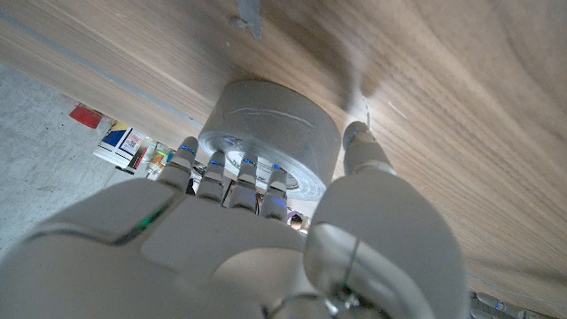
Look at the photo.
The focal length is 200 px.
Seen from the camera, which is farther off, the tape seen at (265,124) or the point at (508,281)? The point at (508,281) is deeper.
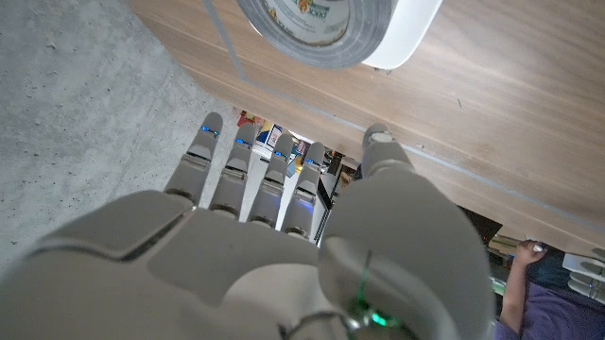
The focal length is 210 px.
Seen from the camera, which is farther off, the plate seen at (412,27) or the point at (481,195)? The point at (481,195) is deeper.
